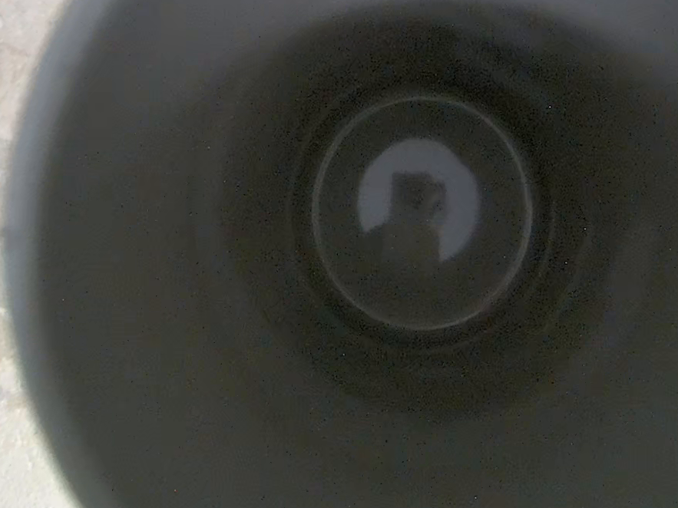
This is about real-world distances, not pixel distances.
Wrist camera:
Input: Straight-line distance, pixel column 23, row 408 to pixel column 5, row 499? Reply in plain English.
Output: Taking depth into account, pixel column 23, row 408 and pixel column 5, row 499 are 29 mm apart.
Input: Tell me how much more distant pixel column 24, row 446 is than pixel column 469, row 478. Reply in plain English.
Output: Taking pixel column 469, row 478 as the reference, pixel column 24, row 446 is farther away by 111 mm.
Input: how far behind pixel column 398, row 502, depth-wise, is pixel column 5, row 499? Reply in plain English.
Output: Pixel column 5, row 499 is more remote from the camera than pixel column 398, row 502 by 117 mm.
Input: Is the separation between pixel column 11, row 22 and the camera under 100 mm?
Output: no
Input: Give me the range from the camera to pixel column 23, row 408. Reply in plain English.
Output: The camera's distance to pixel column 23, row 408 comes out to 185 mm.
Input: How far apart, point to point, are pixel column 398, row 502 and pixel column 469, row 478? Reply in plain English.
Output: Taking depth into account, pixel column 398, row 502 and pixel column 469, row 478 are 11 mm apart.
